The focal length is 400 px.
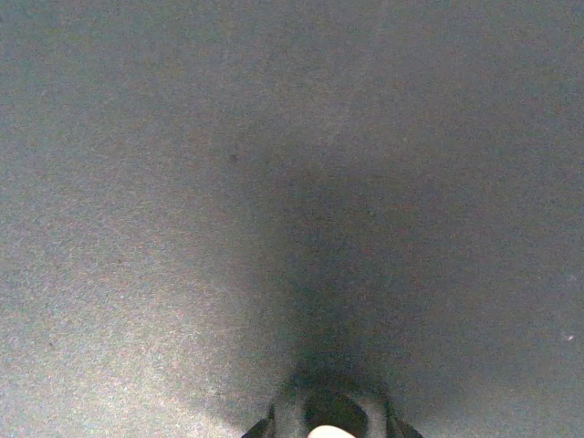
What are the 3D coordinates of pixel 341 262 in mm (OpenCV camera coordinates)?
(14, 12, 106)

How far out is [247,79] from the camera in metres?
0.105

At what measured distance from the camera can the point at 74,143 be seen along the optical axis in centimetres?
10.9

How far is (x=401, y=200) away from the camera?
10.4 cm

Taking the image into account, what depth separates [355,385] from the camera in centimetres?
10.8

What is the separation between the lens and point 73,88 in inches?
4.24

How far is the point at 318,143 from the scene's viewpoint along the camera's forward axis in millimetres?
105

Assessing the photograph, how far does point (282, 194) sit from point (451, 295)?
5.4 centimetres

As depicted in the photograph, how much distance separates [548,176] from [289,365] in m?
0.087

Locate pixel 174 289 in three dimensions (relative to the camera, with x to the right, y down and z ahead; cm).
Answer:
(-3.2, 1.9, 11.0)

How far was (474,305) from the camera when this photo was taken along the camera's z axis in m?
0.105

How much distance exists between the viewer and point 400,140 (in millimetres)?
103

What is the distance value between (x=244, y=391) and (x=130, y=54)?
96mm

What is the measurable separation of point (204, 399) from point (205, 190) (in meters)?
0.058

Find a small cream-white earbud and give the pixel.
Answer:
[330, 432]
